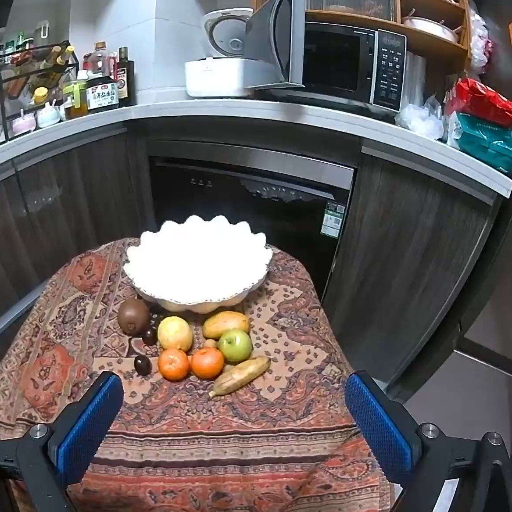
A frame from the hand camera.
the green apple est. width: 4.6 cm
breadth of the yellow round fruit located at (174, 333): 5.4 cm
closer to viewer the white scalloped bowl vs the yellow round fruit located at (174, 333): the yellow round fruit
